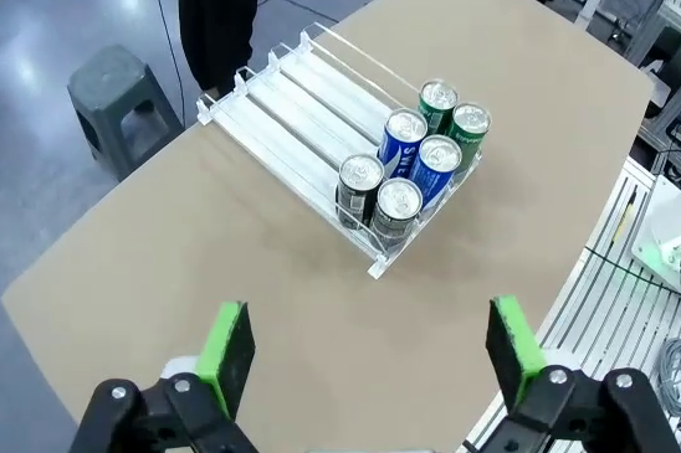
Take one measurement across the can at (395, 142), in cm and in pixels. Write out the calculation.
Actual size ≈ 4.6 cm
Edges: (383, 137), (417, 151)
Size in pixels = sqrt((417 - 383)^2 + (151 - 137)^2) = 37 px
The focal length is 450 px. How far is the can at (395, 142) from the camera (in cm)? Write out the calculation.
Depth = focal length * actual size / size in pixels = 450 * 4.6 / 37 = 55.9 cm
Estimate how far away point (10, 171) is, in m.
1.474
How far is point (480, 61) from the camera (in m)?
0.824
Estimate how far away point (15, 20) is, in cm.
196.2
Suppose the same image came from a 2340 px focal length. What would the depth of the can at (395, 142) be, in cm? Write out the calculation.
Depth = focal length * actual size / size in pixels = 2340 * 4.6 / 37 = 290.9 cm
